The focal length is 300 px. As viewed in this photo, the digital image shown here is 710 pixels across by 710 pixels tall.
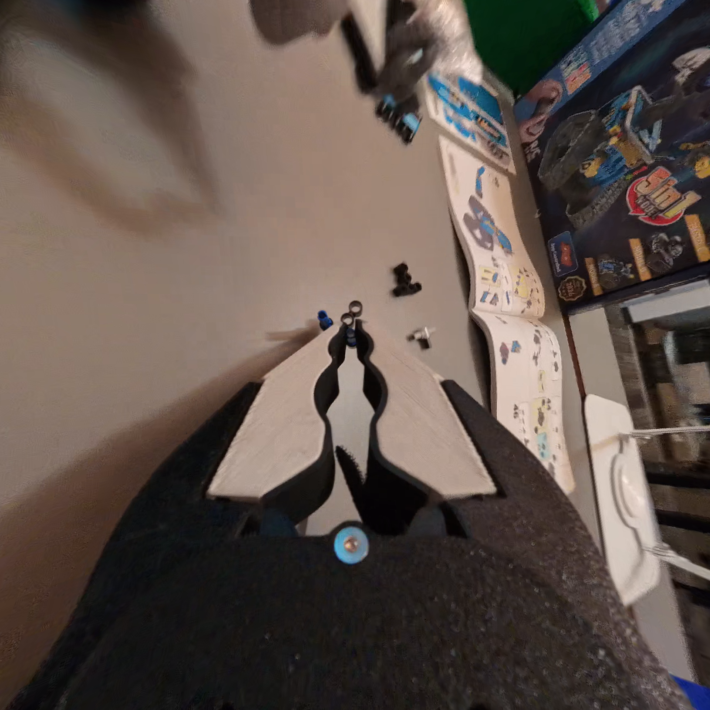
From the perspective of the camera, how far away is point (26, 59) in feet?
0.398

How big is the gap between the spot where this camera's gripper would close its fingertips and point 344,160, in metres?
0.142

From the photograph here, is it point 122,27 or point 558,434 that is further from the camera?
point 558,434

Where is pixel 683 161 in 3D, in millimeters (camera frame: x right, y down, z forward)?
(318, -187, 288)

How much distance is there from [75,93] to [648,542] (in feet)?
2.141

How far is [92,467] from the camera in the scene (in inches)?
4.21

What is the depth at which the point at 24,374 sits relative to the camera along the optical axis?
10.2cm

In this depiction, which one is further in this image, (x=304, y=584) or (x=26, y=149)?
(x=26, y=149)

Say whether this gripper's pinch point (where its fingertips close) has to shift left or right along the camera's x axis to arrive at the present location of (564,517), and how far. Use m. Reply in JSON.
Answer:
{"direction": "right", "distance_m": 0.043}

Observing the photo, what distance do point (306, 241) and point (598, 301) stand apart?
36.2cm

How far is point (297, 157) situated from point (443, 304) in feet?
0.493

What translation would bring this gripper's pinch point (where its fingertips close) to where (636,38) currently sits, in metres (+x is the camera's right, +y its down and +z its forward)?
(0.301, -0.323, 0.166)

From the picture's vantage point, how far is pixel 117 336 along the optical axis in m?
0.119

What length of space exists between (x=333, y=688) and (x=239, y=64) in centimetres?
27.1

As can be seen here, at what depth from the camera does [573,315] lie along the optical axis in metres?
0.410

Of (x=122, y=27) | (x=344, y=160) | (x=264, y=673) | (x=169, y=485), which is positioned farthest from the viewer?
(x=344, y=160)

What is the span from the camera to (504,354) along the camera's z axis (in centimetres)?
25.7

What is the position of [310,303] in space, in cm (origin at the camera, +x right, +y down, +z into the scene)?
(-2.6, -3.0, 17.4)

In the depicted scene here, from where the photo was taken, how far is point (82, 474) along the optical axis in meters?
0.105

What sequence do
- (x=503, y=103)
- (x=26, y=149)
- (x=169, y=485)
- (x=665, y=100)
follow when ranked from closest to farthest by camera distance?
(x=169, y=485) < (x=26, y=149) < (x=665, y=100) < (x=503, y=103)

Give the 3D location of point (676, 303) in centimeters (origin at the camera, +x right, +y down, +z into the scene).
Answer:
(316.1, -50.8, 293.2)

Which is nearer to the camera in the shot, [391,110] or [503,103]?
[391,110]

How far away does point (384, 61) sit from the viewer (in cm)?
8.8

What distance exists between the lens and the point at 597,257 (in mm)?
350

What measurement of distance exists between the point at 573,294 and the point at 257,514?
44.3 cm

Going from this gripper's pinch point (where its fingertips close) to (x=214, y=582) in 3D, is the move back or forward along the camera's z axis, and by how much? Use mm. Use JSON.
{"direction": "back", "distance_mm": 105}

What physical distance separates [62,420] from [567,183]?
521mm
